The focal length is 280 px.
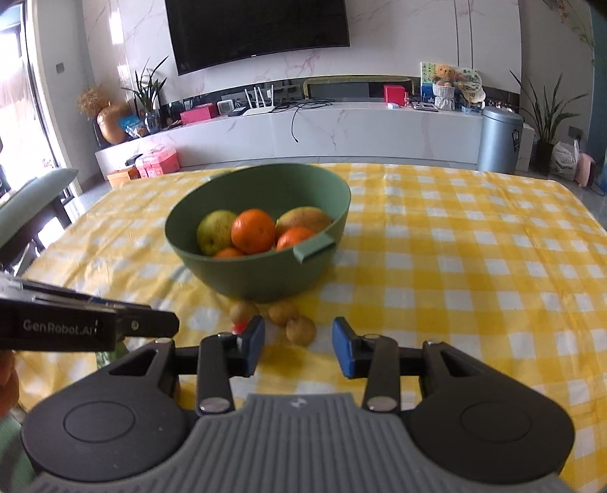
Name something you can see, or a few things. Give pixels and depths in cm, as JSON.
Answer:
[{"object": "brown fruit", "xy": [300, 331], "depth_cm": 22.6}]

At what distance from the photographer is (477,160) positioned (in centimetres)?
135.2

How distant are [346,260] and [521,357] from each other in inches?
8.42

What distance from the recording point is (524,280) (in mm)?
249

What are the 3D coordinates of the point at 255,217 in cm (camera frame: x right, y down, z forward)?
(-4.3, -3.8, 27.7)

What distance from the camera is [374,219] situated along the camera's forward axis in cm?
37.3

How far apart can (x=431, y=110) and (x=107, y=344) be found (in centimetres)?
174.9

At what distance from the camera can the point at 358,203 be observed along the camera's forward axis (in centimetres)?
40.8

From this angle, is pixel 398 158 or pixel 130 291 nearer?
pixel 130 291

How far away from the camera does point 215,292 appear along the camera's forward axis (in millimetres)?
299

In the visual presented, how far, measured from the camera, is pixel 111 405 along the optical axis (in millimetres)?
48

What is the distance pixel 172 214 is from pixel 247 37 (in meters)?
1.718

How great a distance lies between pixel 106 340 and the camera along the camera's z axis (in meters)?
0.107

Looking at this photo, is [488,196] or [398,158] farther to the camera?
[398,158]

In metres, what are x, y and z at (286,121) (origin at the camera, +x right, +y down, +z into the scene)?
(-0.077, -0.803, 1.568)

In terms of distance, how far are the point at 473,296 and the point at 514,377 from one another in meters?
0.098

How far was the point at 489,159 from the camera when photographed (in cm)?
121.8

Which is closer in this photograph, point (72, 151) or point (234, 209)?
point (234, 209)
